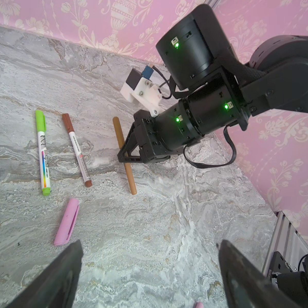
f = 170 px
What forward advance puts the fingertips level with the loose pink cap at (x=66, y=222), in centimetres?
Around 10.5 centimetres
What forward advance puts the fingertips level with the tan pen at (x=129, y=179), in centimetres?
Around 20.5 centimetres
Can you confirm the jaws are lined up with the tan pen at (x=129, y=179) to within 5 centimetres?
No
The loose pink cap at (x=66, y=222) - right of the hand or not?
No
